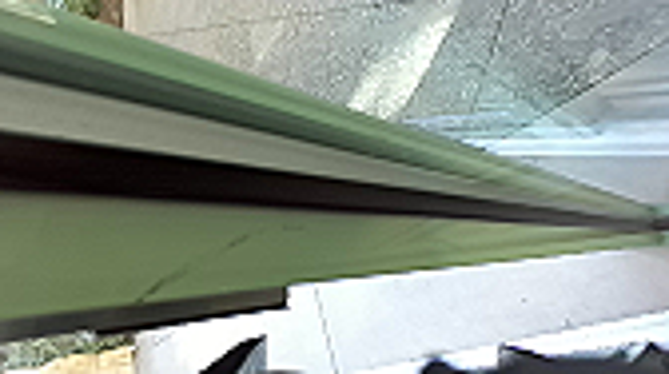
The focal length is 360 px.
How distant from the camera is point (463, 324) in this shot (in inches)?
44.01

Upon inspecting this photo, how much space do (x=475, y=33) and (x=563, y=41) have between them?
0.721 feet

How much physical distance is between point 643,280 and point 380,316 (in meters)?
0.778

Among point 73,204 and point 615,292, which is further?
point 615,292

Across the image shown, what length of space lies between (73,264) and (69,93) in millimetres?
54

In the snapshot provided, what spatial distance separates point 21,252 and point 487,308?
3.840ft

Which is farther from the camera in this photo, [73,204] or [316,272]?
[316,272]

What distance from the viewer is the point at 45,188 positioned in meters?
0.103

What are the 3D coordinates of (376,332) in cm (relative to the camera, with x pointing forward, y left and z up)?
(133.0, -15.8, -54.0)

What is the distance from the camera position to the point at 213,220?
0.447 feet

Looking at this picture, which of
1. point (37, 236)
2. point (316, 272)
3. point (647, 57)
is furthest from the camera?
point (647, 57)

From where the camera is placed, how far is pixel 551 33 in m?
0.932

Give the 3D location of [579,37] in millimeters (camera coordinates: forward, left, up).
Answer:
(901, -616, 375)

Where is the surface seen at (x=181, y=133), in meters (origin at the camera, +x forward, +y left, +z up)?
(0.132, 0.056, 0.020)

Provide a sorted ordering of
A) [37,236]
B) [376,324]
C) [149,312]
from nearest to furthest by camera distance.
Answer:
[37,236] → [149,312] → [376,324]

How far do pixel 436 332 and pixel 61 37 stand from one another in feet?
4.125

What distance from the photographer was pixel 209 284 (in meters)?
0.139

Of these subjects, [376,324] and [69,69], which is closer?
[69,69]

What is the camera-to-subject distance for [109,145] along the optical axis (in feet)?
0.375

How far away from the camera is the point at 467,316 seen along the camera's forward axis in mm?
1114

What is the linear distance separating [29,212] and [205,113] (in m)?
0.066

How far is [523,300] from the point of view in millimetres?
1013

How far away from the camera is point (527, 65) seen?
3.181 ft
